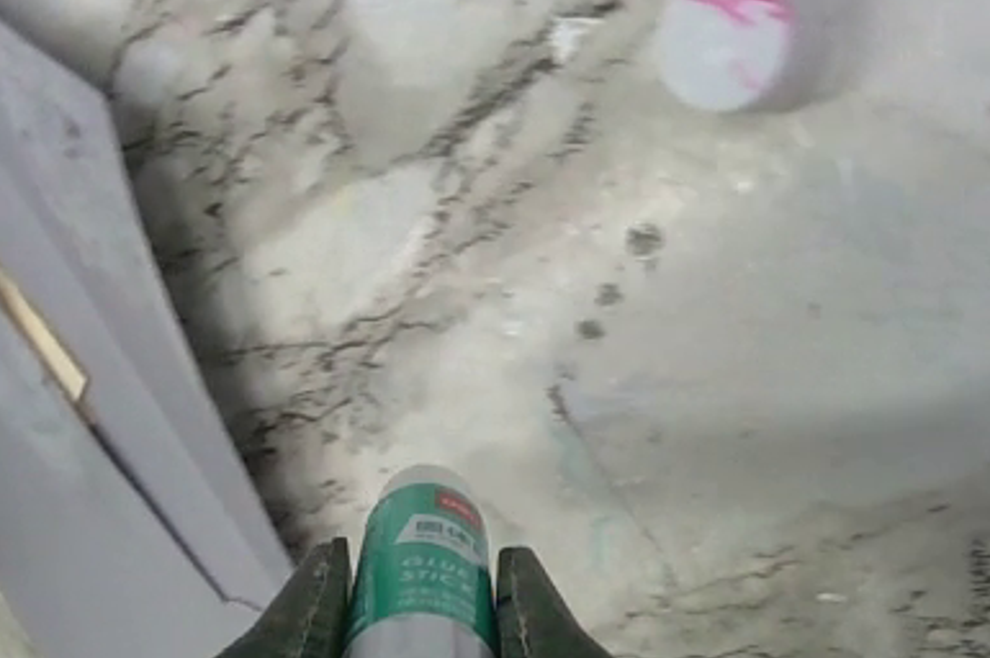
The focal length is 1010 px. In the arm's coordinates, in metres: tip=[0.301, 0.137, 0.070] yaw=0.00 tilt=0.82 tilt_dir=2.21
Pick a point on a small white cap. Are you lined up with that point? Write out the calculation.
Small white cap: pixel (723, 34)
Spot straight below the gripper: (600, 482)
Offset right in the image ≈ 0.030 m
Offset up in the image ≈ 0.075 m
Image right, in the arm's axes = (cos(yaw), sin(yaw)) = (cos(0.00), sin(0.00)) = (1.000, 0.000)
Image up, in the arm's axes = (-sin(yaw), cos(yaw)) = (0.000, 1.000)
Move = offset right × image right + offset up × image up = 0.030 × (1.000, 0.000) + 0.075 × (0.000, 1.000) = (0.030, 0.075) m
New position = tip + move = (0.301, 0.137) + (0.030, 0.075) = (0.331, 0.212) m
Length of the move = √(0.030² + 0.075²) = 0.081 m
Lined up (within 0.02 m)? 0.081 ≥ 0.02, so no
